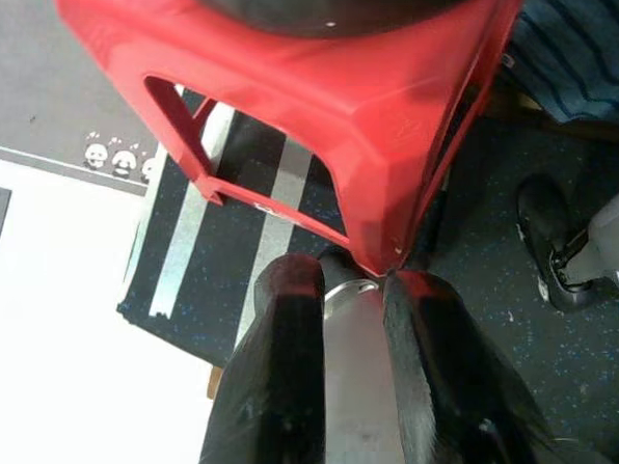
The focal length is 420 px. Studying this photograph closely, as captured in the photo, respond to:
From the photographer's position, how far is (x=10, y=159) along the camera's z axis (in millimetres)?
755

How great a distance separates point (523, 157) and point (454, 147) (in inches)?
7.55

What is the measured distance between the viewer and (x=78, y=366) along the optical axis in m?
0.738

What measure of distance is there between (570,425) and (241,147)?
2.203ft

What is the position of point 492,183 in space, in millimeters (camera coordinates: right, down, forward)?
(290, -76, 648)

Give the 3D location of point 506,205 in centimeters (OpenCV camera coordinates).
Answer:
(30.9, -4.2, 64.4)

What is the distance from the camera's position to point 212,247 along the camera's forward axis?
0.684 metres

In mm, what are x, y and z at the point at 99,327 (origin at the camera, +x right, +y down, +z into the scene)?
(-372, 170, 736)

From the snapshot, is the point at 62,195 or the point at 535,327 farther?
the point at 62,195

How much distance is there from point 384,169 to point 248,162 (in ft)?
1.461

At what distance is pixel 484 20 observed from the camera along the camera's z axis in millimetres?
227

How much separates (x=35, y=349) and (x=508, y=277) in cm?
81.9

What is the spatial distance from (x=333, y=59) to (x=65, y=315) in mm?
727

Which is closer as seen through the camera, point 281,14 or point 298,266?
point 298,266

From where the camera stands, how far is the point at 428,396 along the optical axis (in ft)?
0.203

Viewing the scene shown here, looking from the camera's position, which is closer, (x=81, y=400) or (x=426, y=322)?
(x=426, y=322)

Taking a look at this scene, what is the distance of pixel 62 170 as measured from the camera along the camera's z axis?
29.28 inches

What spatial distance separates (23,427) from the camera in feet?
2.439

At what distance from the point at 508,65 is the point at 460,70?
43.6 centimetres

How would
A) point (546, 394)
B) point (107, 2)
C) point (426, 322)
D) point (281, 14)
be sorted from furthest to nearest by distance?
point (546, 394) → point (107, 2) → point (281, 14) → point (426, 322)

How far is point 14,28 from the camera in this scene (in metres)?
0.742

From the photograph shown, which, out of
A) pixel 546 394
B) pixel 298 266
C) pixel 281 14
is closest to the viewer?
pixel 298 266

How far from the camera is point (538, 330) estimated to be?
2.064 ft
